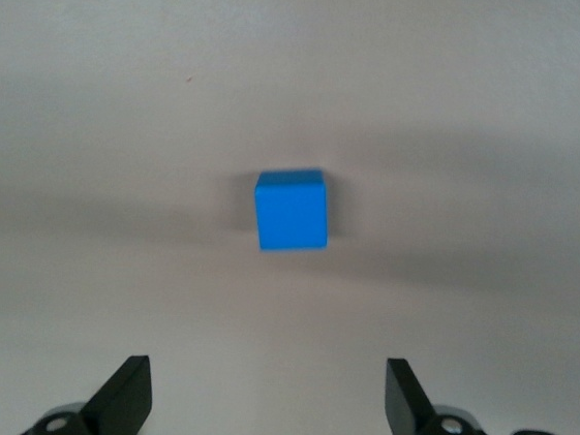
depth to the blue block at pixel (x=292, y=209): 285 mm
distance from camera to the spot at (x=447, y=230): 338 mm
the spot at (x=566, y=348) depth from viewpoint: 373 mm
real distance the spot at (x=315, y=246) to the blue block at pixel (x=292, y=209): 34 mm
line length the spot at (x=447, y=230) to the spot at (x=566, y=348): 178 mm
